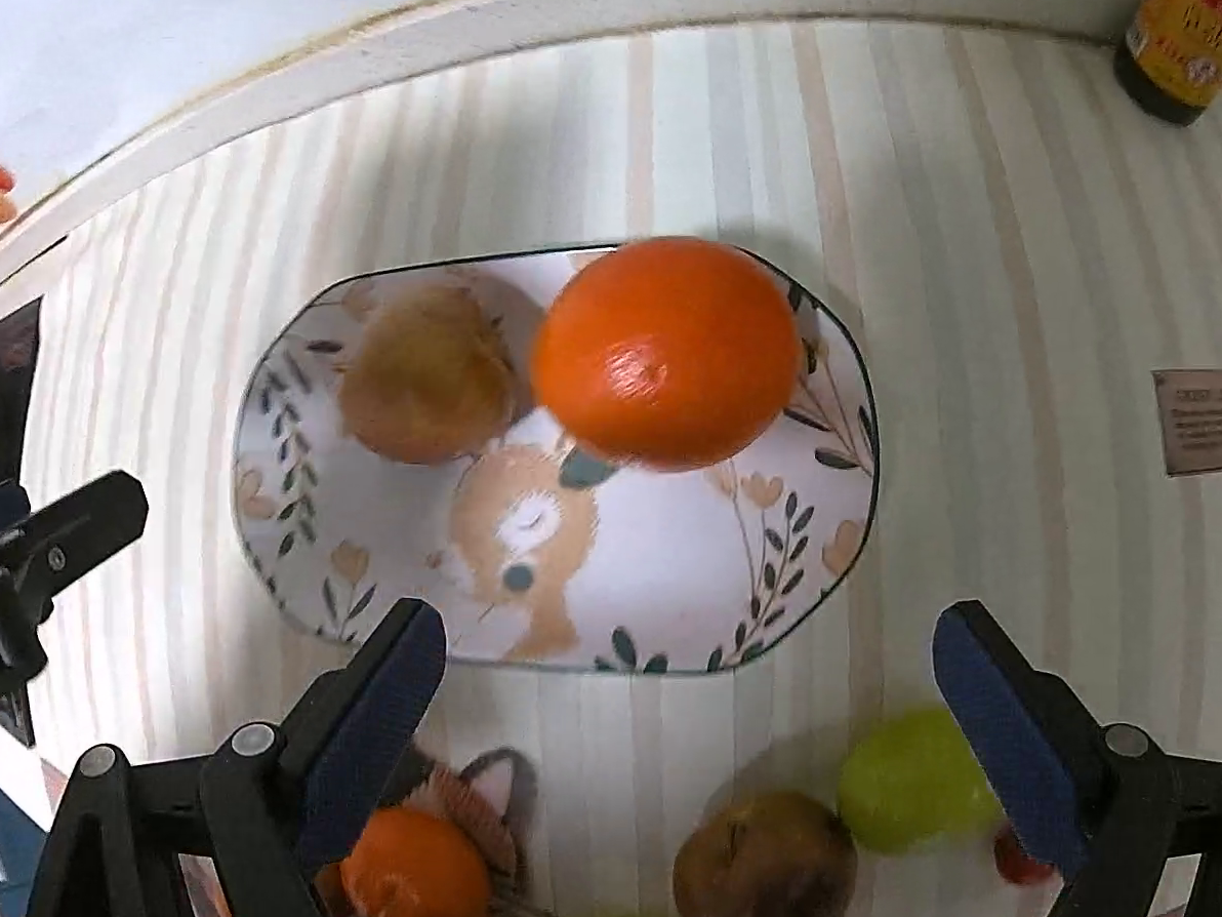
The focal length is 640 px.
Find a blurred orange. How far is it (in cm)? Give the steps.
Location: (671, 353)
Edge pixels: (579, 444), (758, 264)
Apparent size = sqrt((758 - 579)^2 + (444 - 264)^2) = 254 px
Physical size ≈ 7.6 cm
Depth = focal length * physical size / apparent size = 640 * 7.6 / 254 = 19.1 cm
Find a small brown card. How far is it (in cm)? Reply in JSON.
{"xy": [1210, 420], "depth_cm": 22.2}
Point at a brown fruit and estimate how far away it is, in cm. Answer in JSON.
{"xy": [763, 872], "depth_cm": 16.3}
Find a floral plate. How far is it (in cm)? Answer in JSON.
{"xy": [774, 572], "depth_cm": 21.9}
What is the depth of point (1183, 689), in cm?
20.1
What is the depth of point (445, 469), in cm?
24.8
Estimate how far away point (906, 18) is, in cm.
27.6
